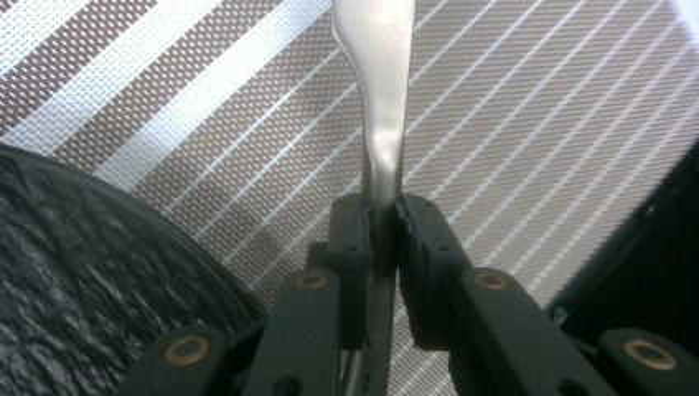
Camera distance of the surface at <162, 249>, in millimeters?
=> About 100 mm.
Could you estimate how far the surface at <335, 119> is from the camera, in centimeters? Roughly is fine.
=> Close to 13 cm.
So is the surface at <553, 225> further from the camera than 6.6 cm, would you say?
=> yep
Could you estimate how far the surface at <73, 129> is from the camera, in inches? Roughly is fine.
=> I'd say 4 in.
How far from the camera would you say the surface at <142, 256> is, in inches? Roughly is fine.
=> That's 4 in.
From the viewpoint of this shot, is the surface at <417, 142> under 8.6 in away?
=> yep
